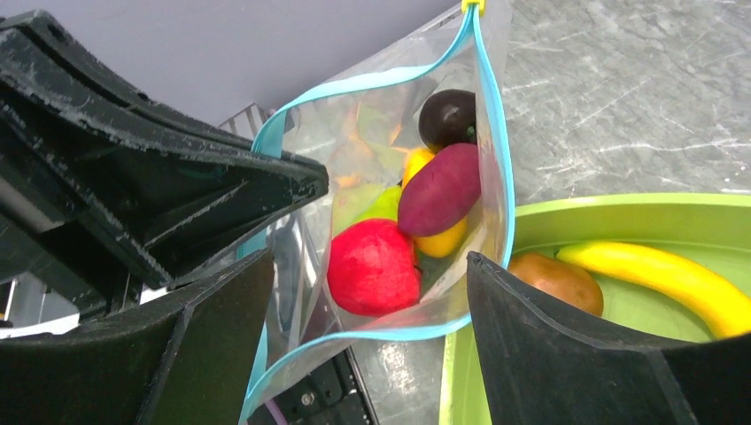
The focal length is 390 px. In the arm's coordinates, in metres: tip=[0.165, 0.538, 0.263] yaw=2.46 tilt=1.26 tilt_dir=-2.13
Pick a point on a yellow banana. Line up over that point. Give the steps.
Yellow banana: pixel (645, 266)
Going straight down, the gripper lands at: (466, 317)
Error right in the image ~ 0.146 m
Error up in the image ~ 0.031 m
Image right, in the arm's axes = (cos(yaw), sin(yaw)) = (cos(2.46), sin(2.46)) = (-0.777, 0.630)
Image up, in the arm's axes = (-sin(yaw), cos(yaw)) = (-0.630, -0.777)
Move = error right * image right + error up * image up = 0.146 * (-0.777, 0.630) + 0.031 * (-0.630, -0.777) = (-0.133, 0.068) m
Target = tip + move = (0.165, 0.538) + (-0.133, 0.068) = (0.032, 0.606) m
Distance to move = sqrt((-0.133)**2 + 0.068**2) = 0.149 m
Lined up before moving (within 0.02 m)? 0.149 >= 0.02, so no
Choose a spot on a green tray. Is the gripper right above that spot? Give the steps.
Green tray: pixel (689, 225)
Going straight down, the gripper lands at: (466, 317)
Error right in the image ~ 0.180 m
Error up in the image ~ 0.058 m
Image right, in the arm's axes = (cos(yaw), sin(yaw)) = (cos(2.46), sin(2.46)) = (-0.777, 0.630)
Image up, in the arm's axes = (-sin(yaw), cos(yaw)) = (-0.630, -0.777)
Move = error right * image right + error up * image up = 0.180 * (-0.777, 0.630) + 0.058 * (-0.630, -0.777) = (-0.176, 0.068) m
Target = tip + move = (0.165, 0.538) + (-0.176, 0.068) = (-0.011, 0.606) m
Distance to move = sqrt((-0.176)**2 + 0.068**2) = 0.189 m
Lined up (within 0.02 m)? 0.189 >= 0.02, so no
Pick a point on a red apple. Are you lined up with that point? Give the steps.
Red apple: pixel (374, 274)
Going straight down, the gripper lands at: (466, 317)
Error right in the image ~ -0.043 m
Error up in the image ~ 0.019 m
Image right, in the arm's axes = (cos(yaw), sin(yaw)) = (cos(2.46), sin(2.46)) = (-0.777, 0.630)
Image up, in the arm's axes = (-sin(yaw), cos(yaw)) = (-0.630, -0.777)
Move = error right * image right + error up * image up = -0.043 * (-0.777, 0.630) + 0.019 * (-0.630, -0.777) = (0.021, -0.042) m
Target = tip + move = (0.165, 0.538) + (0.021, -0.042) = (0.186, 0.496) m
Distance to move = sqrt(0.021**2 + (-0.042)**2) = 0.047 m
Lined up (within 0.02 m)? 0.047 >= 0.02, so no
